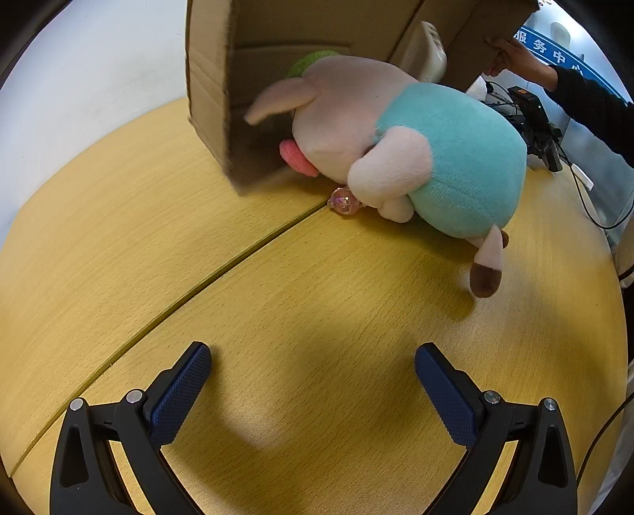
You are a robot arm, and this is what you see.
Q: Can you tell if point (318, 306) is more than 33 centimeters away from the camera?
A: No.
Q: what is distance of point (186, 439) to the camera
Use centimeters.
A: 8.7 centimeters.
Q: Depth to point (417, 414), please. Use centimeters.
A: 9.7 centimeters.
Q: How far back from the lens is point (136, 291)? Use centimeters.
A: 13.6 centimeters.
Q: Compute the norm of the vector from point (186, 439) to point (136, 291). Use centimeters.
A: 10.3 centimeters.
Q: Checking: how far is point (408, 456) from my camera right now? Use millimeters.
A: 84 millimeters.
